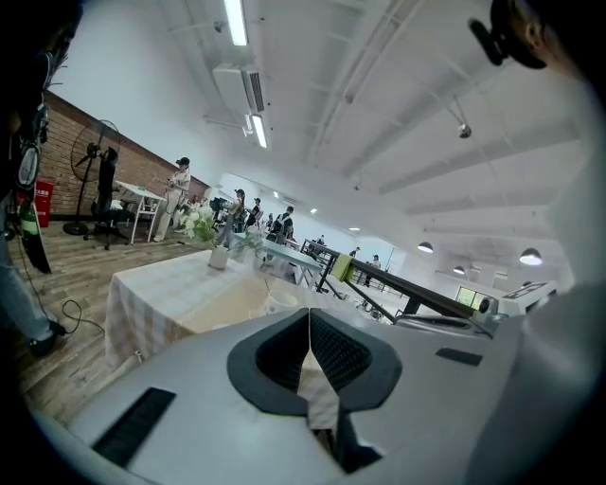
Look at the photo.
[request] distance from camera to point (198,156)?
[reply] 2.286 meters
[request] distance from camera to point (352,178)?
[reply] 3.481 meters
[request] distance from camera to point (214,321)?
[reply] 0.283 meters
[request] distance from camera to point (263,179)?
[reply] 3.485 meters
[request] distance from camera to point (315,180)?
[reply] 3.539 meters
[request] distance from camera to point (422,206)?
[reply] 3.181 meters
